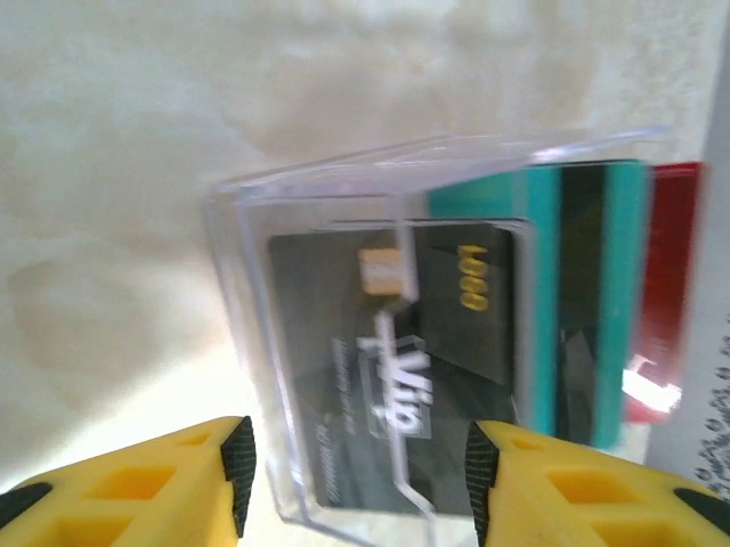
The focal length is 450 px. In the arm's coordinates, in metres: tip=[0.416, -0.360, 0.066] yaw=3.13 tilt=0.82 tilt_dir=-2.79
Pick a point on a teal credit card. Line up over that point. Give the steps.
Teal credit card: at (586, 210)
Going straight down, the gripper lands at: (251, 380)
Error right in the picture ≈ 0.061 m
Error up in the picture ≈ 0.047 m
Picture right, in the arm's axes = (cos(yaw), sin(yaw)) = (cos(3.13), sin(3.13)) = (-1.000, 0.012)
Picture up, in the arm's axes = (-sin(yaw), cos(yaw)) = (-0.012, -1.000)
Move = error right × picture right + error up × picture up = 0.061 × (-1.000, 0.012) + 0.047 × (-0.012, -1.000) = (-0.062, -0.046) m
New position = tip + move = (0.416, -0.360) + (-0.062, -0.046) = (0.354, -0.406) m
Length of the move = √((-0.062)² + (-0.046)²) = 0.077 m
Lined up before moving (within 0.02 m)? 0.077 ≥ 0.02, so no
